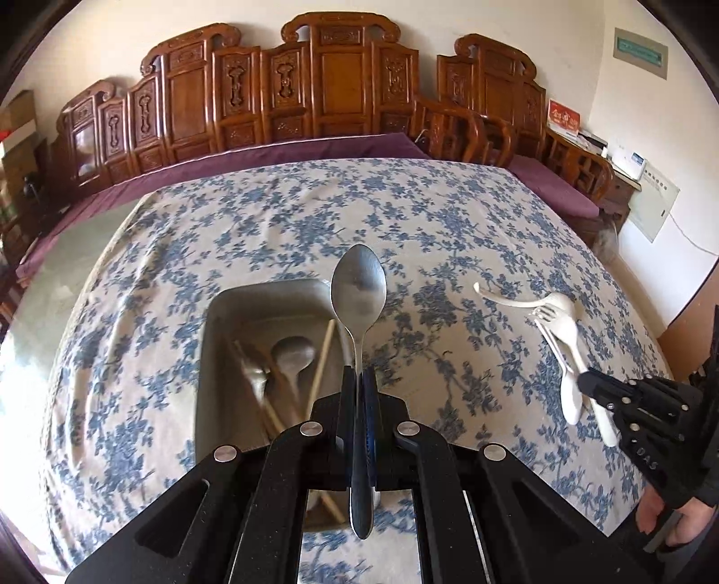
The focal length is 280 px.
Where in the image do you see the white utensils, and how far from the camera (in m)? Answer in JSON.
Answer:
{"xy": [571, 395], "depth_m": 0.220}

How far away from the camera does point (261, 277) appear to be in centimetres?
32.6

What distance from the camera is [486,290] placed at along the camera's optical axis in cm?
32.9

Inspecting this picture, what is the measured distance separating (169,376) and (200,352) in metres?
0.088

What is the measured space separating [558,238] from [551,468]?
442 millimetres

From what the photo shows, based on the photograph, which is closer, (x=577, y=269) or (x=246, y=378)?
(x=246, y=378)

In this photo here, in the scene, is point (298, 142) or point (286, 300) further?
point (298, 142)

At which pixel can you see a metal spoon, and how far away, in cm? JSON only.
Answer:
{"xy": [358, 287], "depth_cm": 15.2}

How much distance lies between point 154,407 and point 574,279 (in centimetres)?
60.6

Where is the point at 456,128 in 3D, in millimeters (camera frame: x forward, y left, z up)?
(754, -330, 602)

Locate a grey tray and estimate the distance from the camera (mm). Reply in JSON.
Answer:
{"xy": [210, 324], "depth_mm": 224}

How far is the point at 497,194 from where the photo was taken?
52.3 cm

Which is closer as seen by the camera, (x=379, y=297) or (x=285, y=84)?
(x=379, y=297)

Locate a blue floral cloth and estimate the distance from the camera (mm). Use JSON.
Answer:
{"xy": [449, 215], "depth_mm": 440}

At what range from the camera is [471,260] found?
367 mm

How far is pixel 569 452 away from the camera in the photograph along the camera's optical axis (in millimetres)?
192

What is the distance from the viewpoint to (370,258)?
0.165 meters

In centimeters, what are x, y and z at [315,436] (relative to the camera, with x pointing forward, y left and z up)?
(7.5, 1.3, -3.9)

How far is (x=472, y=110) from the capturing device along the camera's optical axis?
631 mm

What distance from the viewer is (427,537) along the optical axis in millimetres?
43

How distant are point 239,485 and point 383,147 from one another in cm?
112.8
